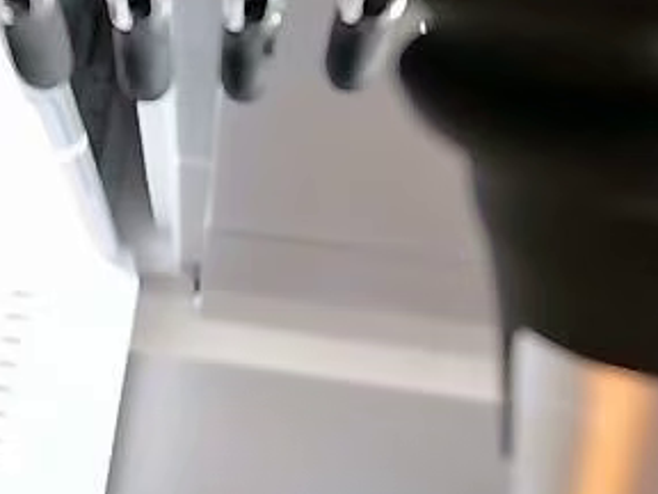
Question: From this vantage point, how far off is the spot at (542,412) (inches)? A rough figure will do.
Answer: About 3 inches.

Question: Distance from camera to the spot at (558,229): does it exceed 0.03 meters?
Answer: yes

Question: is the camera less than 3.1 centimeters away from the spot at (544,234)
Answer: no

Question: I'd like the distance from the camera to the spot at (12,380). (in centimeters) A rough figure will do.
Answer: Looks like 37 centimeters.

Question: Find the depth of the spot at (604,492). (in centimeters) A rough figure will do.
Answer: The spot at (604,492) sits about 8 centimeters away.

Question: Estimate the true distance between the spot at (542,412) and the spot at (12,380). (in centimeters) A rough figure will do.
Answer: Straight line: 35 centimeters.

